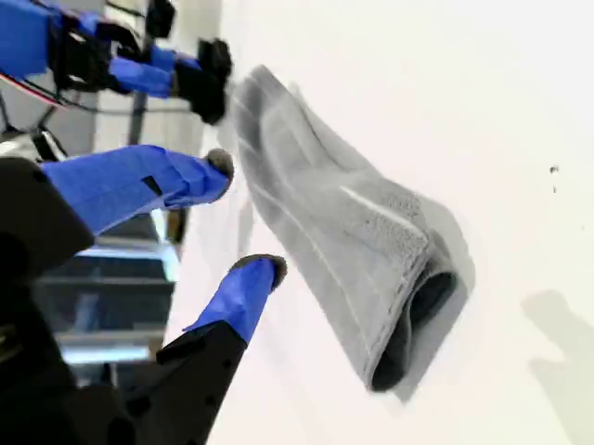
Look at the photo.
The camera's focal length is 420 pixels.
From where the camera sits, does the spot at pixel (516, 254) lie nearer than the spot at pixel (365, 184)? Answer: yes
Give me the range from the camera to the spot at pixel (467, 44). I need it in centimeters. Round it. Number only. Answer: 22
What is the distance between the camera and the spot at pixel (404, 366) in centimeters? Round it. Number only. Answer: 23
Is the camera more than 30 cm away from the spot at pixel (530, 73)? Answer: no
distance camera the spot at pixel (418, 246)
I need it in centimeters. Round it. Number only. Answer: 21
